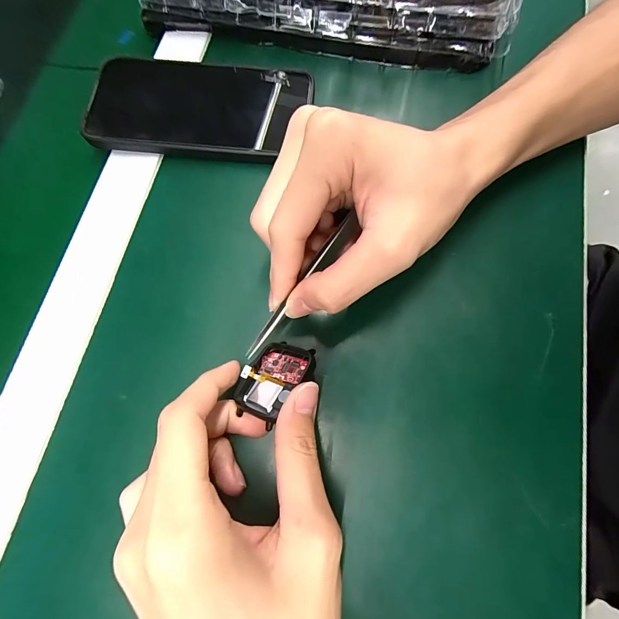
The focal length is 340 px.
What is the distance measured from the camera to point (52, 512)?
7.59 inches

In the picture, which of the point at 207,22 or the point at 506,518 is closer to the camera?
the point at 506,518

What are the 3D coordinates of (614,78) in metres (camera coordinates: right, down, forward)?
(0.177, -0.134, 0.195)

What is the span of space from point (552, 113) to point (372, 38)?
146mm

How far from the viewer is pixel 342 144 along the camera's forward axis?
0.468 ft

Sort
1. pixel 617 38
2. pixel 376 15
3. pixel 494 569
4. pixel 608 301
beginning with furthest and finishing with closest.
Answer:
pixel 608 301 → pixel 376 15 → pixel 617 38 → pixel 494 569

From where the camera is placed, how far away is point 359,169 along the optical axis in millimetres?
149

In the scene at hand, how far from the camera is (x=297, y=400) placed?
6.47 inches

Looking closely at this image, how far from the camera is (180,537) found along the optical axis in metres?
0.114

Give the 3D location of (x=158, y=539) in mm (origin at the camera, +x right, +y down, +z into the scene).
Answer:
(-51, 77, 113)

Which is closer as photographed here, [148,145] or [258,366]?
[258,366]

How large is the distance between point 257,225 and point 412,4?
0.207 metres

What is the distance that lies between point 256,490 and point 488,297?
0.178 m

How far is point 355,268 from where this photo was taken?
0.515 feet

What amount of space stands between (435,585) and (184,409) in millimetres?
156

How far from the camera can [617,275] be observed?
15.04 inches

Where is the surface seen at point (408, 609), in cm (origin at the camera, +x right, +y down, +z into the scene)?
(4.9, 14.9, 16.7)

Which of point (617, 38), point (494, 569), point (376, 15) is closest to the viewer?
point (494, 569)

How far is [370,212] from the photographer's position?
159 mm

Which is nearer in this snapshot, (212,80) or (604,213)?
(212,80)

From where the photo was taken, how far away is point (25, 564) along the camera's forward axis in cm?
18.2

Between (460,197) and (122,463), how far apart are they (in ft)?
0.849

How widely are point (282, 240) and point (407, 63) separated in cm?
21.0
